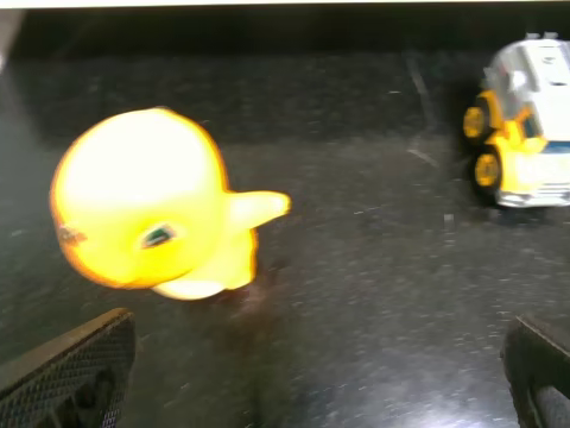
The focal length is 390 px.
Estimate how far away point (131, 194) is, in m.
0.13
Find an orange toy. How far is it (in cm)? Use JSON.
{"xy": [154, 224], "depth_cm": 13.5}
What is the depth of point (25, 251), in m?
0.27
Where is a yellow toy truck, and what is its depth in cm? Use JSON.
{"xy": [537, 128], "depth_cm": 23.2}
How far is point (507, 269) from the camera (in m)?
0.26
